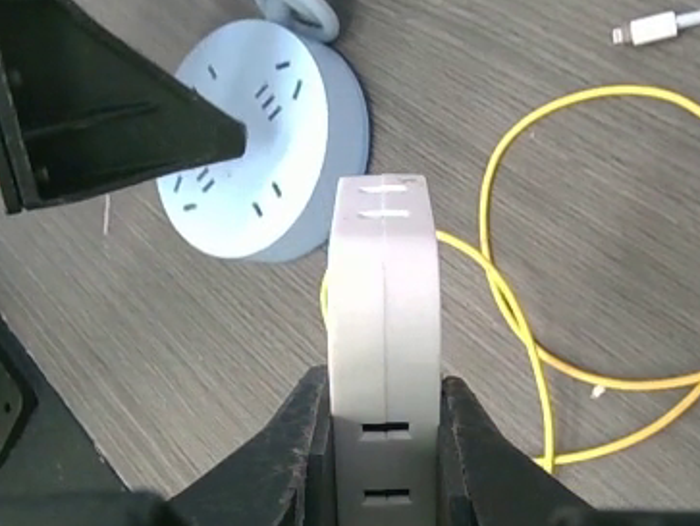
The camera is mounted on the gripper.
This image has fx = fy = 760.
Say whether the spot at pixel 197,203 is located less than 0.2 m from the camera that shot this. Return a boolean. False
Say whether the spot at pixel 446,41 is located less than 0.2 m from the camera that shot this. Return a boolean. False
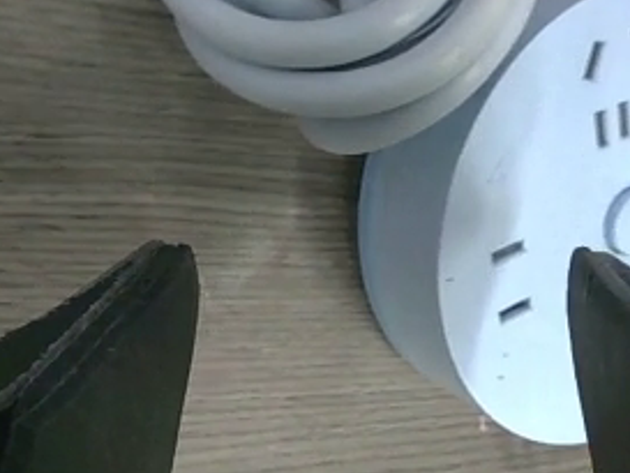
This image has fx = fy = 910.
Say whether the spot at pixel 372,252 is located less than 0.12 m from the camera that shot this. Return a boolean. False
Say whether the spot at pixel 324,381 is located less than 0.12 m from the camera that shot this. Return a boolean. False
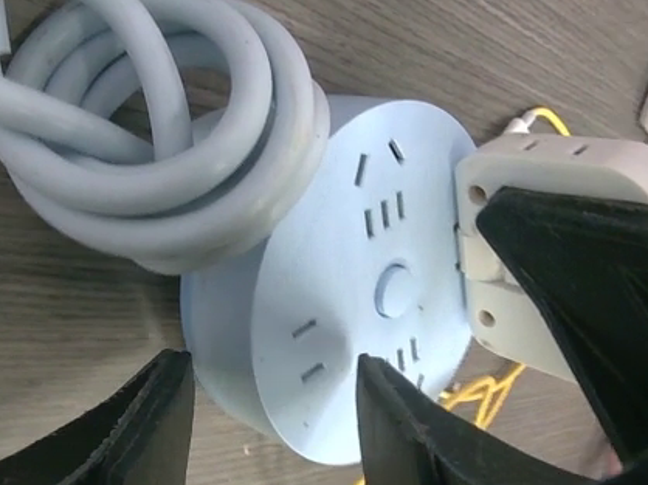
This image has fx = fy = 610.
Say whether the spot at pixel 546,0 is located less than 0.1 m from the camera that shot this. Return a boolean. False
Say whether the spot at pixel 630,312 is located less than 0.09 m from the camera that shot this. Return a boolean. False
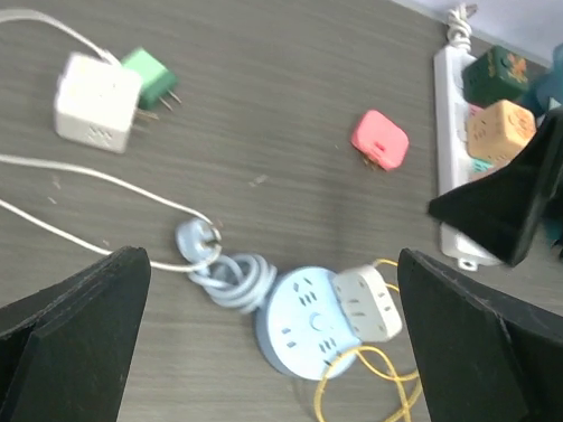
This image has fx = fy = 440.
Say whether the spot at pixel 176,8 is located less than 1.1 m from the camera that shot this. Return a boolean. True
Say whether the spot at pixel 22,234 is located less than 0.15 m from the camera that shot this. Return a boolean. False
